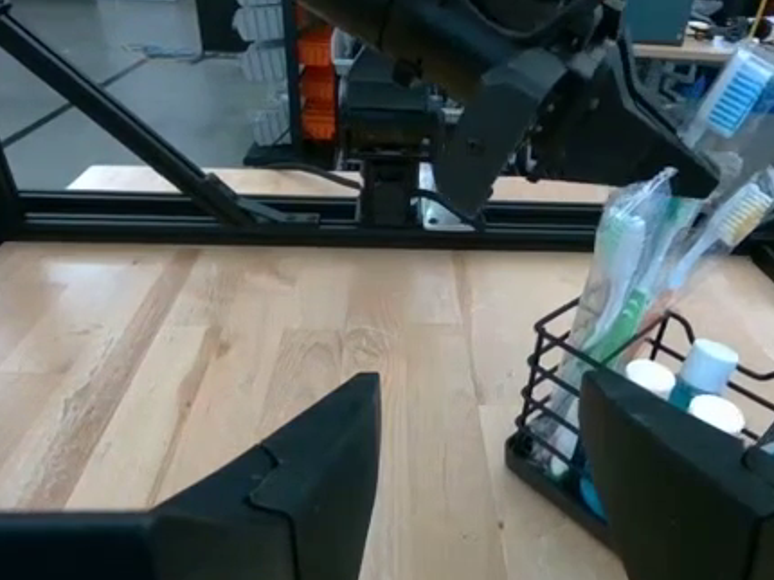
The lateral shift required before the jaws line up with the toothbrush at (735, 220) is 5.5 in right.
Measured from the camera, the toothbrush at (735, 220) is 11.0 in away.
